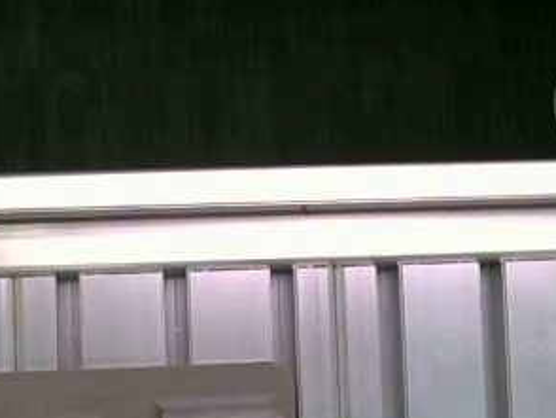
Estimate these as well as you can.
Prompt: Farther one, the spot at pixel (x=488, y=305) or the spot at pixel (x=375, y=99)?
Response: The spot at pixel (x=375, y=99).

Prompt: camera-to-spot at pixel (x=106, y=154) minus camera-to-spot at pixel (x=86, y=358)? Answer in mm.
Response: Approximately 820 millimeters.

Prompt: Given the spot at pixel (x=197, y=142) and the spot at pixel (x=142, y=246), return the one farther from the camera.
Response: The spot at pixel (x=197, y=142) is the more distant one.

Prompt: Estimate how far from the lens the spot at pixel (x=418, y=237) is. Answer in mm.
Response: Somewhere near 287 millimeters.

Prompt: The spot at pixel (x=418, y=237) from the spot at pixel (x=375, y=99), distance? Answer in mm.
Response: Roughly 887 millimeters in a straight line.

